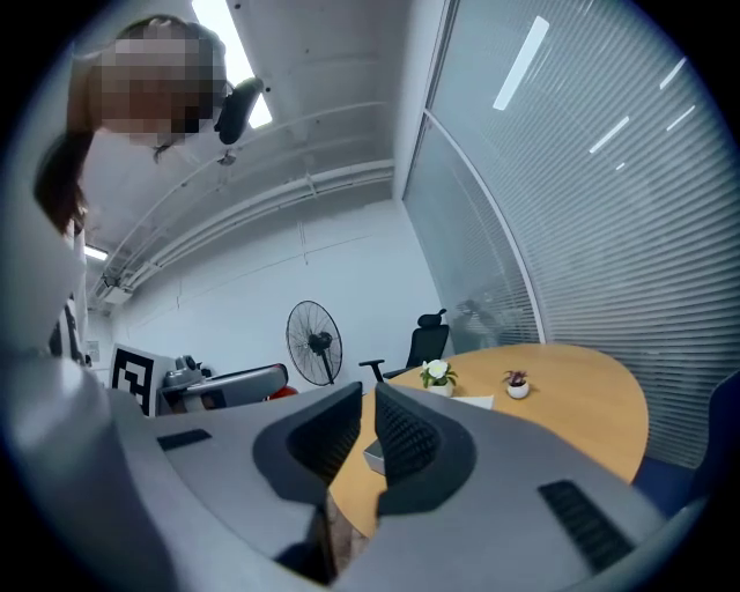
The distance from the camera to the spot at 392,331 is 1.90 metres.
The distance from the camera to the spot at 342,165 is 2.15 metres.
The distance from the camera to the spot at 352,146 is 2.05 metres.
